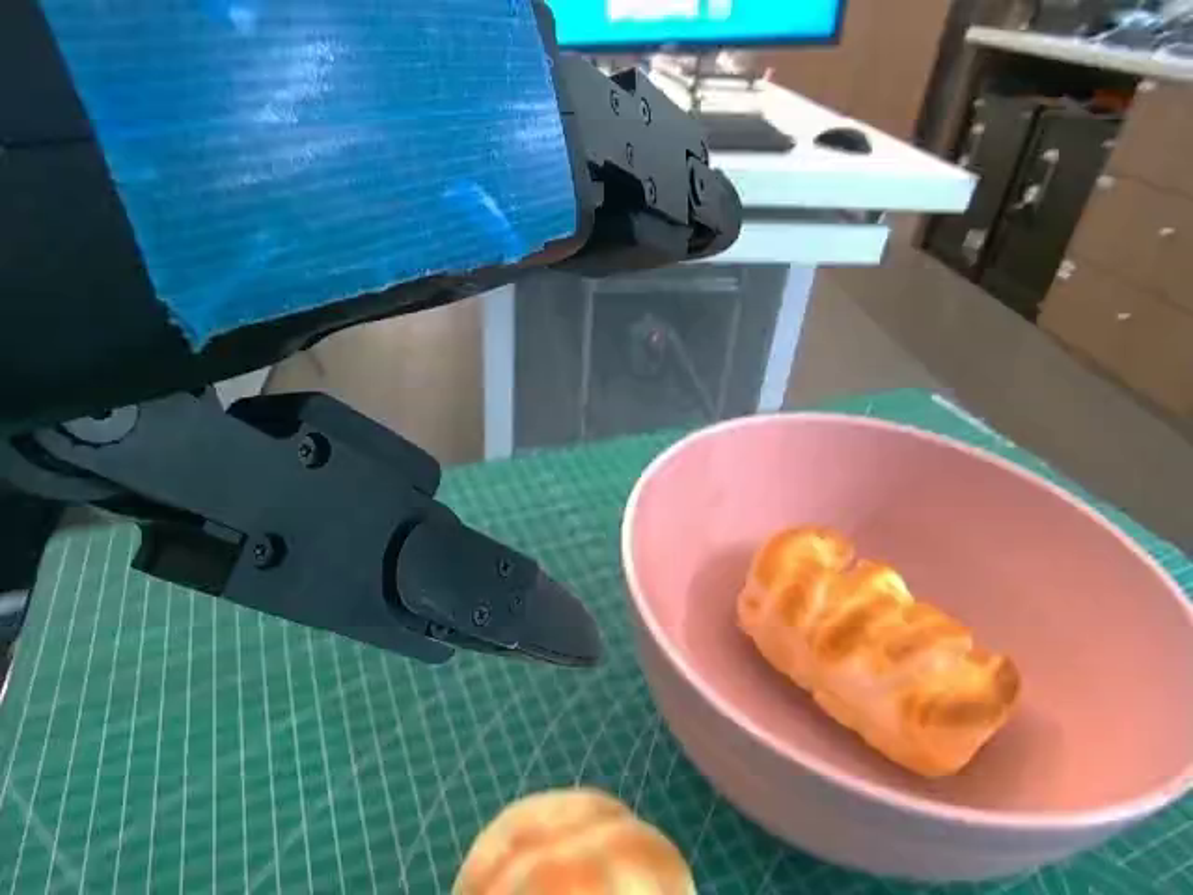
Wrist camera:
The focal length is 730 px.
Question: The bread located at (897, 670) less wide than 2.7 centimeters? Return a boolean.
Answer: False

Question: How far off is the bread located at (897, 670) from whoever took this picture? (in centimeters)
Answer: 27.0 centimeters.

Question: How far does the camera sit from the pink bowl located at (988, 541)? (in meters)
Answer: 0.317 meters.

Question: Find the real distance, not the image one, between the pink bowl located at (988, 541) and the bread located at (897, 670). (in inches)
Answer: 3.4 inches.

